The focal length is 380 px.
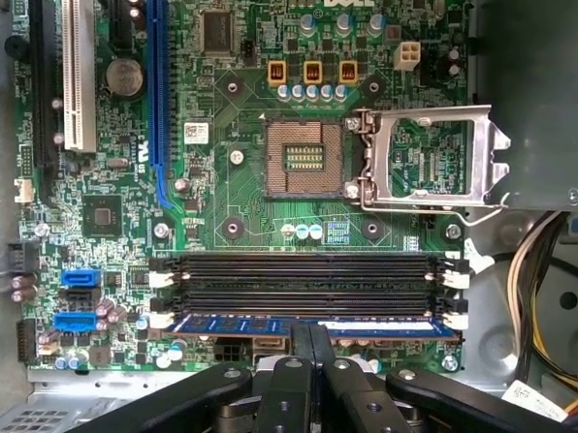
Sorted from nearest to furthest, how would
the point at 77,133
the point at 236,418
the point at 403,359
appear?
the point at 236,418, the point at 77,133, the point at 403,359

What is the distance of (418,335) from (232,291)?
9.5 centimetres

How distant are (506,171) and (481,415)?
0.401 ft

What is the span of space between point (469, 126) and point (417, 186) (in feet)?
0.13

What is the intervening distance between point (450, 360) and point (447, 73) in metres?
0.15

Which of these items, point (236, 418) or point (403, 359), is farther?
point (403, 359)

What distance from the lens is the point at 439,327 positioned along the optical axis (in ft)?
0.62

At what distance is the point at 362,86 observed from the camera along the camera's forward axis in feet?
0.67

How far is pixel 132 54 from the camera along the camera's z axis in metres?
0.20

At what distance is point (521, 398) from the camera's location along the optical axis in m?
0.19

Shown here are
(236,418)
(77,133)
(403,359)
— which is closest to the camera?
(236,418)

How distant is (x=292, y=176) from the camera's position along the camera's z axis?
0.20 m

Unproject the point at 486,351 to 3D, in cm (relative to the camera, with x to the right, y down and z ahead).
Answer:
(11.4, 7.8, 22.2)

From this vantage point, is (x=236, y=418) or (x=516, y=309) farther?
(x=516, y=309)

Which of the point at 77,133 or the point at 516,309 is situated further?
the point at 516,309

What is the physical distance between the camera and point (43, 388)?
0.731ft

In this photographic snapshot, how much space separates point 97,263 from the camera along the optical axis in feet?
0.69

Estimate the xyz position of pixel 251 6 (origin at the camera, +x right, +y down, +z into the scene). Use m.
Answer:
(-0.020, -0.112, 0.203)

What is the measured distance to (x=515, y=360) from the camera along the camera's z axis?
22.1cm

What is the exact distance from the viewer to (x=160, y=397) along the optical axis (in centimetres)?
9.3

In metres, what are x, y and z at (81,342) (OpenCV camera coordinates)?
(-0.116, 0.071, 0.211)

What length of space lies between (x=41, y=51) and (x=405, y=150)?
19.8 cm

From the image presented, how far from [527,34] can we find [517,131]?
4.2 cm
